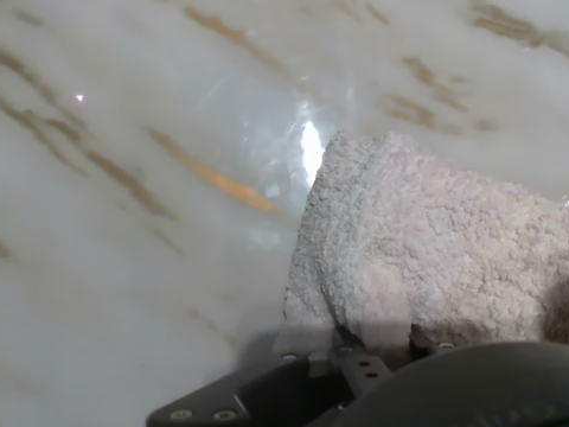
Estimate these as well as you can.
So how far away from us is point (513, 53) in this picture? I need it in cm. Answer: 25.1 centimetres.
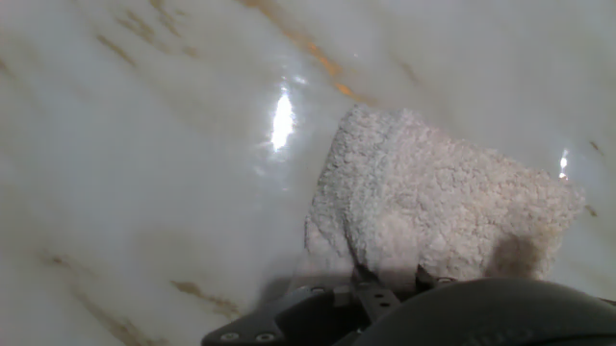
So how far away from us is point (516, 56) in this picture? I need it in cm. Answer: 26.8 centimetres.
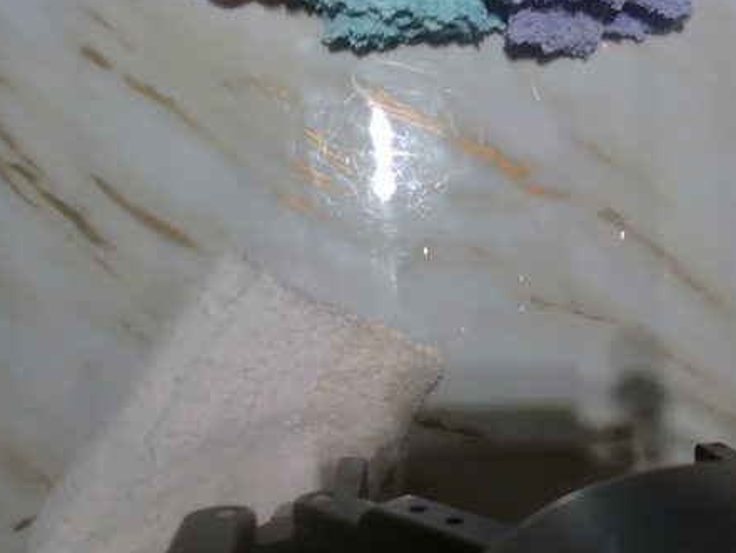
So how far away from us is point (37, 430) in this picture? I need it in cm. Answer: 43.5 centimetres.
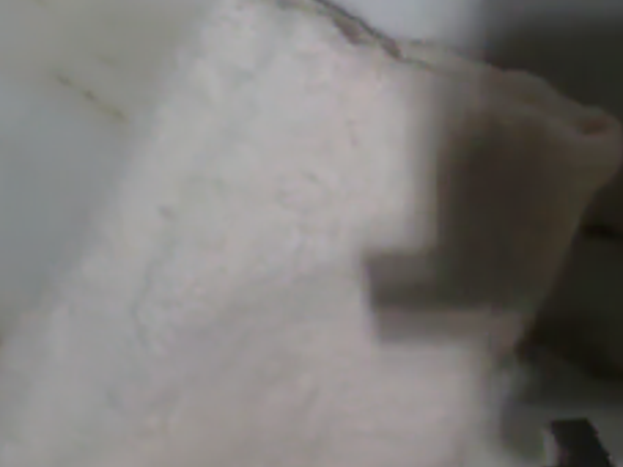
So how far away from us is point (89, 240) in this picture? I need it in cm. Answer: 34.8 centimetres.
